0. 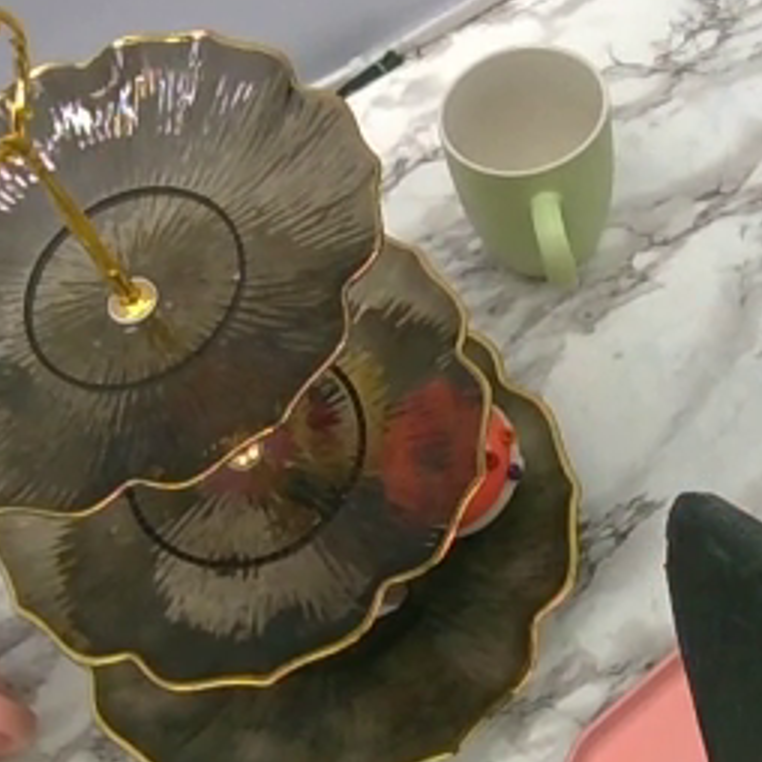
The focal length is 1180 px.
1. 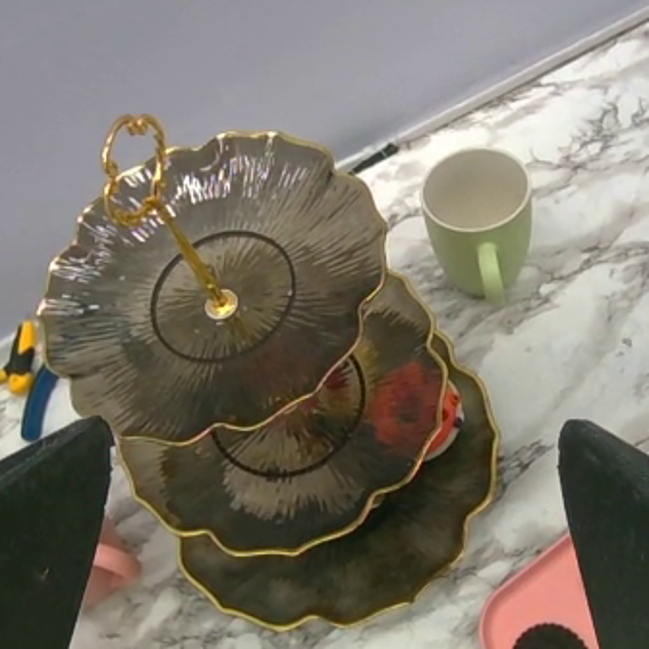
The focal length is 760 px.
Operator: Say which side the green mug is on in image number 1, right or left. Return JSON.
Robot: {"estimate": "right"}
